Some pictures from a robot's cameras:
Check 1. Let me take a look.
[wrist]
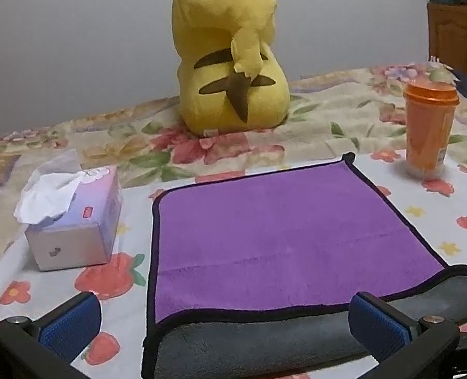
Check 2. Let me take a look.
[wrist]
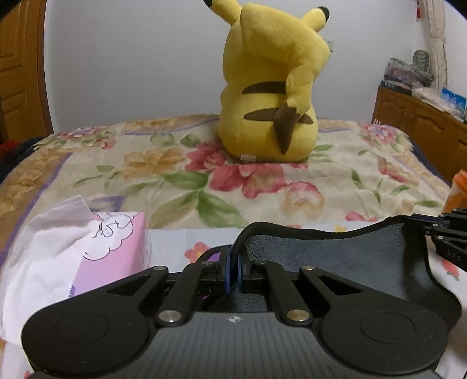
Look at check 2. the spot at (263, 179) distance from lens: 391 millimetres
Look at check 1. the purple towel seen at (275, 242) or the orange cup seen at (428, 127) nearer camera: the purple towel
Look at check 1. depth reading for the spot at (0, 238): 488 millimetres
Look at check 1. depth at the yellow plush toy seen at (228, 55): 715 millimetres
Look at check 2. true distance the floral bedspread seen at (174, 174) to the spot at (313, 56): 342 millimetres
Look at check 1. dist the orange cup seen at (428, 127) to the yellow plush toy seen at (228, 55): 405 millimetres
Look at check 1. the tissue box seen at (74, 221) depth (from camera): 380 millimetres
